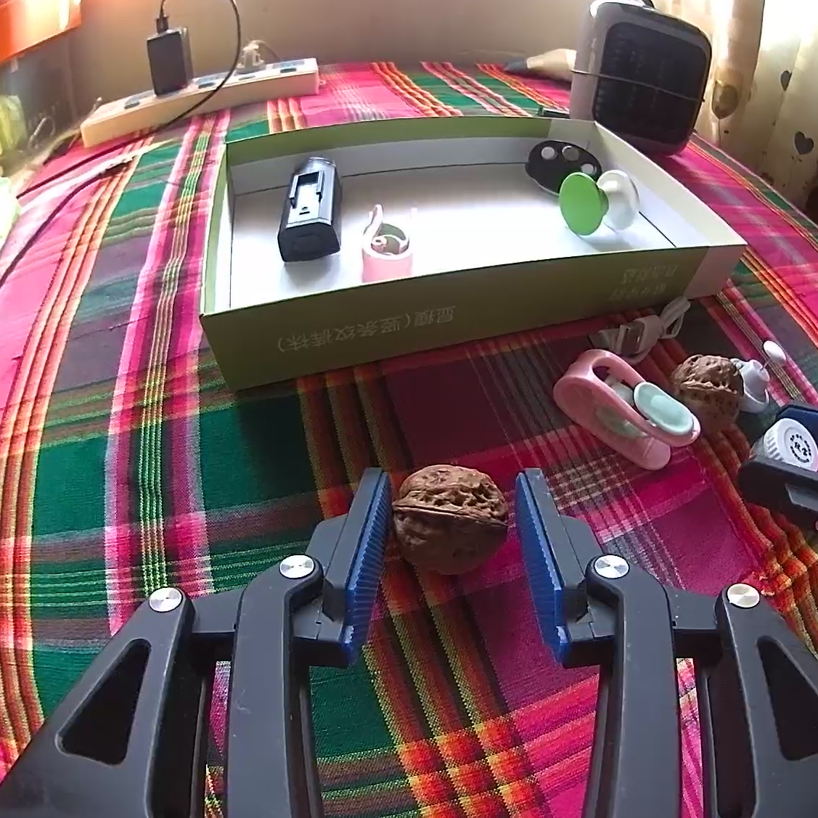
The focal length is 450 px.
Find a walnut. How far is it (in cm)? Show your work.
Location: (449, 521)
Opposite edges: (393, 519), (506, 519)
Span in the image = 506 - 393 = 113 px
Actual span: about 2.8 cm
Distance from the camera = focal length * actual span / span in the image = 450 * 2.8 / 113 = 11.2 cm
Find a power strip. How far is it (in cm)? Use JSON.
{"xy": [284, 79], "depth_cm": 33.5}
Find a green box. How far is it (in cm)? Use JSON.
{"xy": [477, 223], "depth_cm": 21.9}
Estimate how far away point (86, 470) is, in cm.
11.4
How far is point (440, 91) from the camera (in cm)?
38.7
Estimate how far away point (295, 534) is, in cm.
11.5
